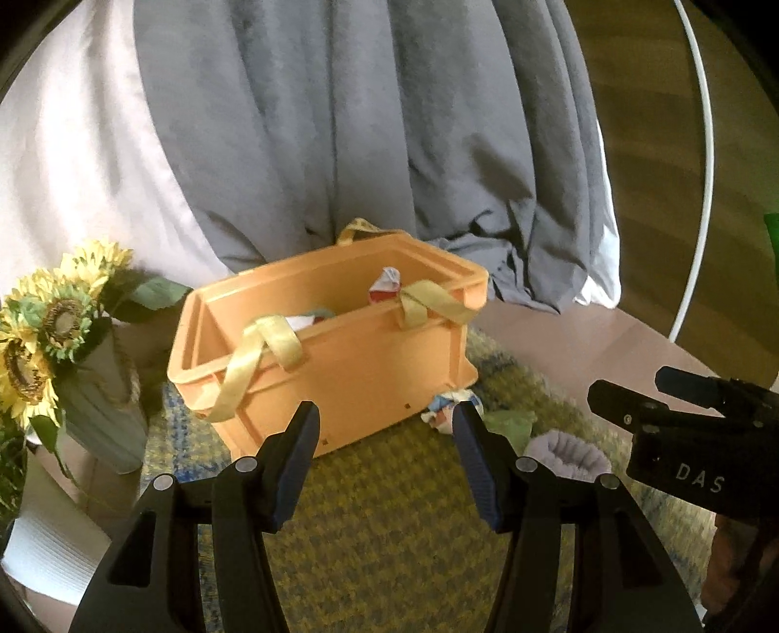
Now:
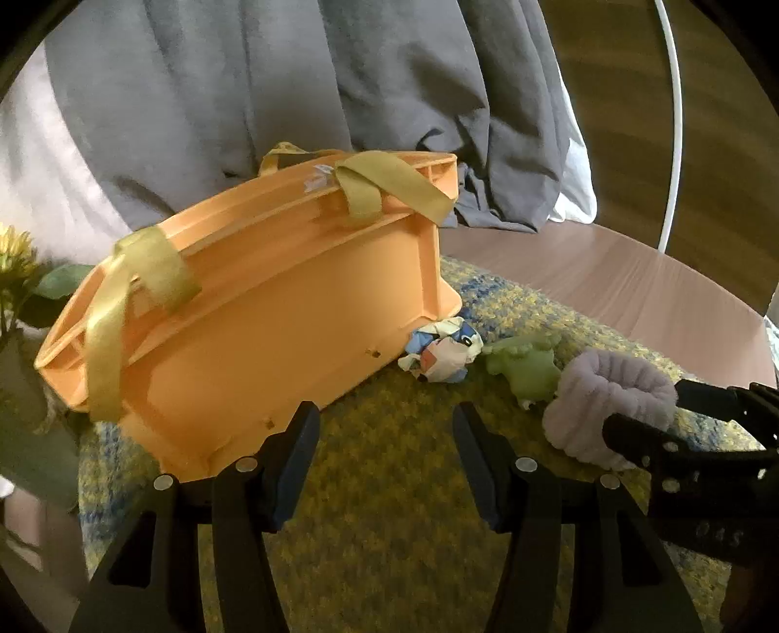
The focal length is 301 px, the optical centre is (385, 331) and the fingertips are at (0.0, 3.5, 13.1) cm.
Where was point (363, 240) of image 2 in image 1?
[412, 333]
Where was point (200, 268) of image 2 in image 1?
[308, 346]
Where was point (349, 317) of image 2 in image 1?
[394, 380]
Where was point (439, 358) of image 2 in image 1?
[448, 418]
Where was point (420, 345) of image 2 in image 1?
[439, 406]
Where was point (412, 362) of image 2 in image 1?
[430, 417]
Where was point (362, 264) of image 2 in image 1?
[408, 347]
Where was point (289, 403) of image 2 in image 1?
[342, 431]
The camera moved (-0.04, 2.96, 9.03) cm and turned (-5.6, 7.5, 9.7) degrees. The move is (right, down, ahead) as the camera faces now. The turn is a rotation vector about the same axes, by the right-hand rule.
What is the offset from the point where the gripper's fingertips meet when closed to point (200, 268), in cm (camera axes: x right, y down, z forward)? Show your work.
In image 1: (308, 346)
Lens distortion: too large to triangulate
Depth ~ 11.1 cm
Right of the camera ~ -8.1 cm
Down from the camera ~ -2.8 cm
Offset = (right, down, depth) - fingertips = (-8.1, -2.8, 11.1) - (0.0, 3.5, 13.1) = (-8.1, -6.3, -2.0) cm
If I closed now, would that point be between the fingertips? no
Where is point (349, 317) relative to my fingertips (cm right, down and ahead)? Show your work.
In image 1: (394, 380)
Lens distortion: small
Corrected for the turn = (394, 380) rotated by (5.6, -7.5, -9.7) degrees = (360, 352)
Parallax in y = 352 - 317 = 35 px
Pixels from centre = 352 - 331 = 21 px
Depth = (focal length * move down - pixels from centre * move ahead) / parallax = (301 * 2.96 - 21 * 9.03) / 35 = (890.96 - 189.63) / 35 = 701.33 / 35 = 20.0 cm
Right of the camera = (x - centre x) * depth / focal length = (349 - 385) * 20.0 / 301 = -2.4 cm
Down from the camera = (y - centre y) * depth / focal length = (317 - 331) * 20.0 / 301 = -0.9 cm
Offset = (right, down, depth) - fingertips = (-2.4, -0.9, 20.0) - (0.0, 3.5, 13.1) = (-2.4, -4.4, 6.9) cm
If I closed now, would that point be between the fingertips? no
